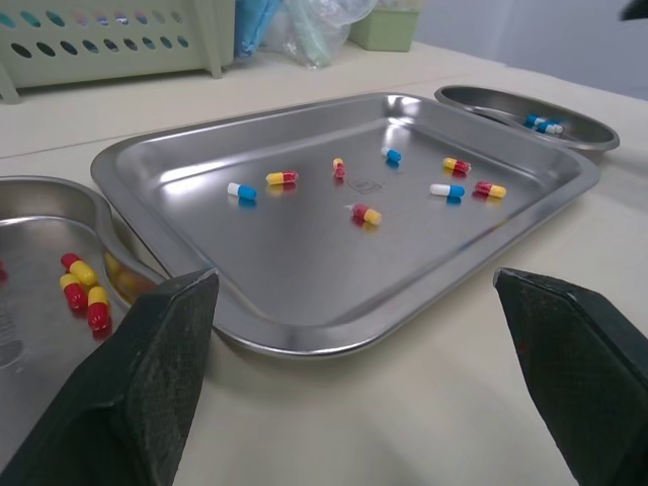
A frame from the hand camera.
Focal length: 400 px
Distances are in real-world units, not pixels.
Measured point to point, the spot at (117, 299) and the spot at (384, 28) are 65 cm apart.
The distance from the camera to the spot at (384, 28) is 66 cm.
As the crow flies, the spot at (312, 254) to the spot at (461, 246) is 9 cm.
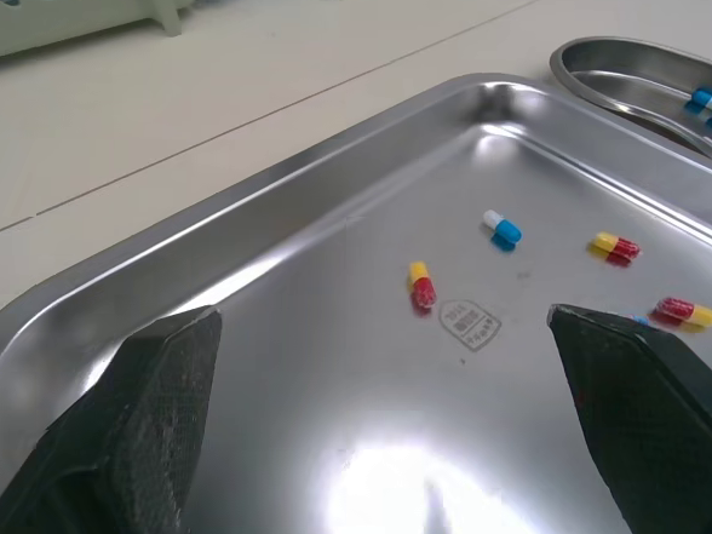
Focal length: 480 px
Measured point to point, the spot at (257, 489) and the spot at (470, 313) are 10 cm apart.
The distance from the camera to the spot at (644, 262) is 22 cm.
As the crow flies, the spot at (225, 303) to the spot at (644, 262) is 19 cm.
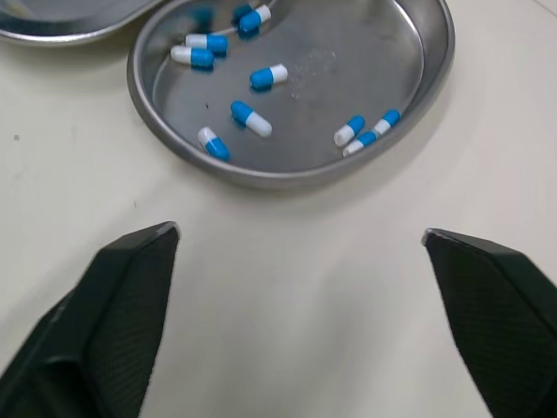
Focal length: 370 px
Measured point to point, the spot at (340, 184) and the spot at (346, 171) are 2 cm apart.
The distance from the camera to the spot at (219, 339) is 14 cm.
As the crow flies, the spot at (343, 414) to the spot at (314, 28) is 19 cm.
